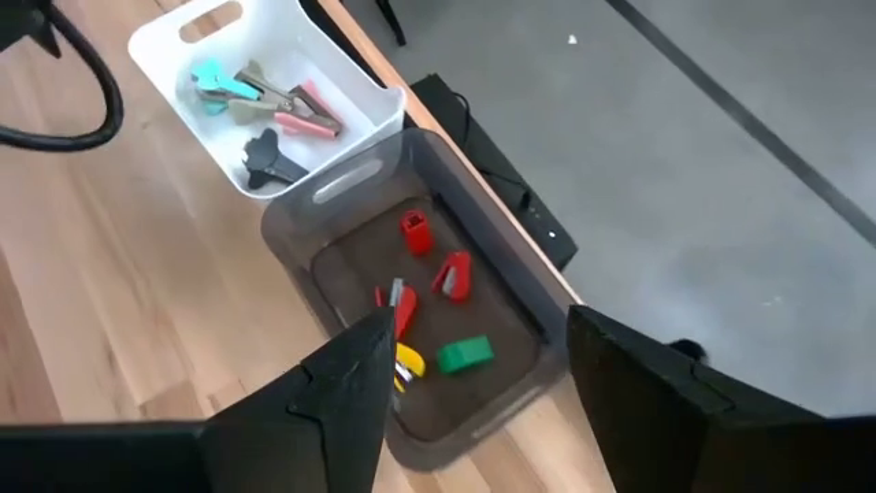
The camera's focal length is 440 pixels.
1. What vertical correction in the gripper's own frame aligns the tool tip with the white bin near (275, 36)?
Up: 9.5 cm
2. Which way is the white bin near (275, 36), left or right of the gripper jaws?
Left
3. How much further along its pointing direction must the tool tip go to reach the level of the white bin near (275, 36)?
About 35.4 cm
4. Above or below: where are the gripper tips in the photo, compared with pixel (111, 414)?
Above
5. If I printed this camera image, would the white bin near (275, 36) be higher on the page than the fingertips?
Yes
